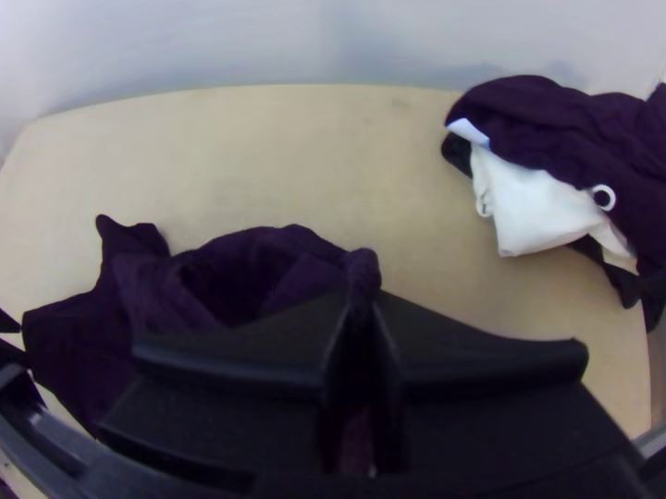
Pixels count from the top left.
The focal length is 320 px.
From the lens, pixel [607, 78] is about 37 cm away.
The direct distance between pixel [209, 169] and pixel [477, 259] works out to 32 cm.
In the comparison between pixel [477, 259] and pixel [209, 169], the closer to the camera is pixel [477, 259].
